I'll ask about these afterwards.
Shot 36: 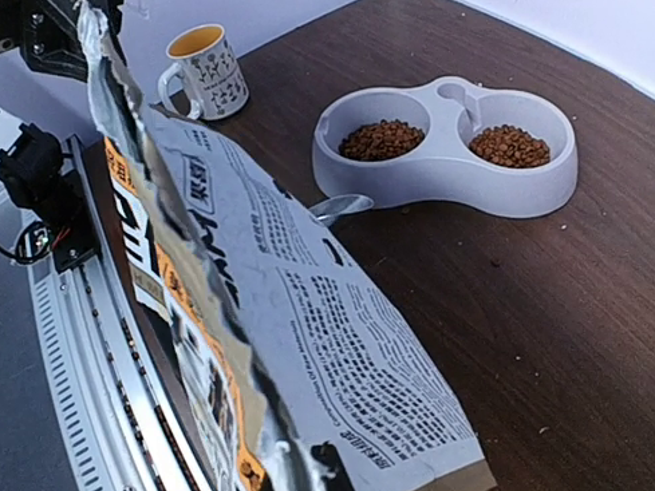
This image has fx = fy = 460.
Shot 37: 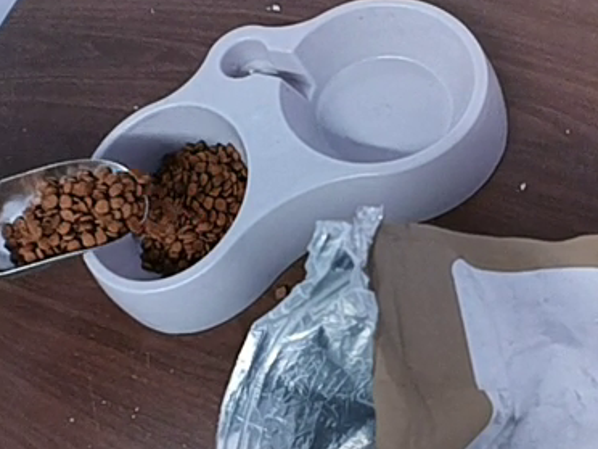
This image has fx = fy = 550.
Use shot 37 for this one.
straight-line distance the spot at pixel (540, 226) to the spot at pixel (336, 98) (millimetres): 163
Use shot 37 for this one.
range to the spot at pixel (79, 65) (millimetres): 482
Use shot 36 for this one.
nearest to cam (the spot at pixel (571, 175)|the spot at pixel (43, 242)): spot at pixel (571, 175)
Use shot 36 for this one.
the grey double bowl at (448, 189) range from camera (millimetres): 457
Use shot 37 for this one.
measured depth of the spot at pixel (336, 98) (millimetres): 375
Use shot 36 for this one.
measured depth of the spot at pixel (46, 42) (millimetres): 200
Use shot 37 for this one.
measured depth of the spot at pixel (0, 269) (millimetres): 286
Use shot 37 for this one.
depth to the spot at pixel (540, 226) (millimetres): 314
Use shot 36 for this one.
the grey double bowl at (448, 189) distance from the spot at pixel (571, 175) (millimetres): 134
